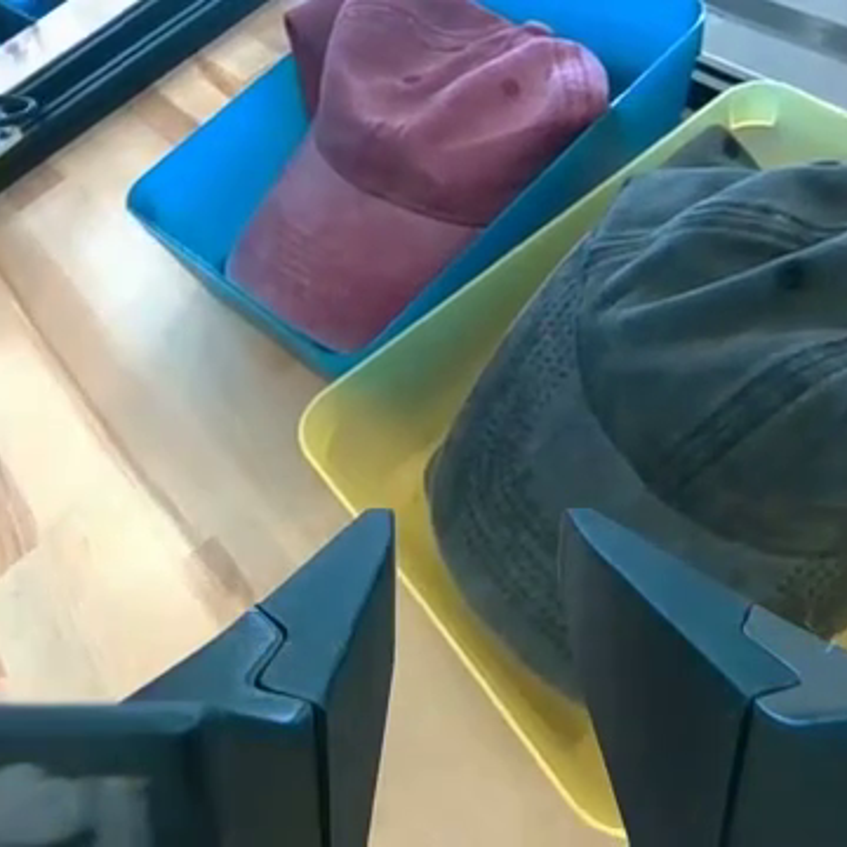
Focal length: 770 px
Input: Asked to hand over the left-hand one of the two as seen in the picture, which would you give, the cap at pixel <834, 356> or the brim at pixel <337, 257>?
Output: the brim
Input: If this photo were mirrored left-to-right, would the cap at pixel <834, 356> then appear to the left of the maroon hat?
Output: yes
Input: With y measured upward from the image's bottom edge, which of the maroon hat or the brim comes first when sorting by y ascending?
Output: the brim
